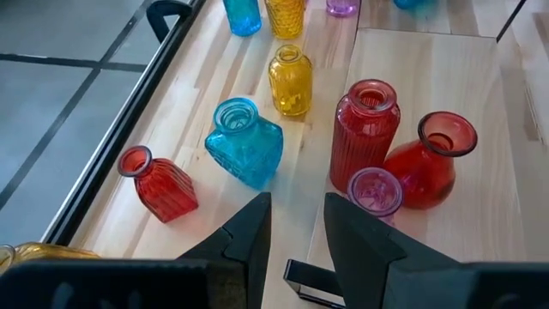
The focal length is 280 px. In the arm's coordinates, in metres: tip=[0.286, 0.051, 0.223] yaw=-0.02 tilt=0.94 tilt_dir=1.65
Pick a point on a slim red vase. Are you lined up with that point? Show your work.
Slim red vase: pixel (165, 189)
Going straight down, the gripper lands at: (314, 291)
Gap right in the picture ≈ -0.161 m
Gap up in the picture ≈ 0.099 m
Picture right, in the arm's axes = (cos(yaw), sin(yaw)) = (cos(-0.02), sin(-0.02)) = (1.000, -0.020)
Picture up, in the arm's axes = (-sin(yaw), cos(yaw)) = (0.020, 1.000)
Move = gap right × picture right + gap up × picture up = -0.161 × (1.000, -0.020) + 0.099 × (0.020, 1.000) = (-0.159, 0.102) m
Target = tip + move = (0.286, 0.051) + (-0.159, 0.102) = (0.127, 0.153) m
Length of the move = √((-0.159)² + 0.102²) = 0.189 m
Lined up (within 0.02 m)? 0.189 ≥ 0.02, so no
